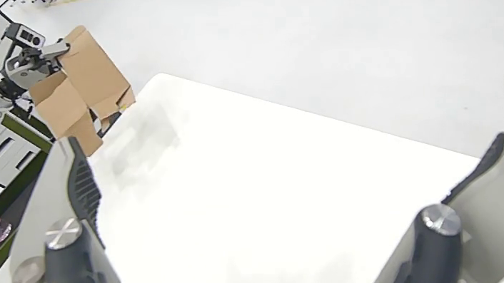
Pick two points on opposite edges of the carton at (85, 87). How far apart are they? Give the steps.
Physical span ≈ 16.4 cm
Endpoints: (52, 132), (108, 58)
Apparent span = √((108 − 52)² + (132 − 58)²) = 93 px
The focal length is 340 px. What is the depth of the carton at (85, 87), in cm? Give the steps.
Distance from the camera = focal length × physical span ÷ apparent span = 340 × 16.4 ÷ 93 = 60.0 cm
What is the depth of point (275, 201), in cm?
44.6
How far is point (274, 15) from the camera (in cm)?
194.8
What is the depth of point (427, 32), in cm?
132.7
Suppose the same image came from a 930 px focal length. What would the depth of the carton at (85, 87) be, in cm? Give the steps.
Distance from the camera = focal length × physical span ÷ apparent span = 930 × 16.4 ÷ 93 = 164.0 cm
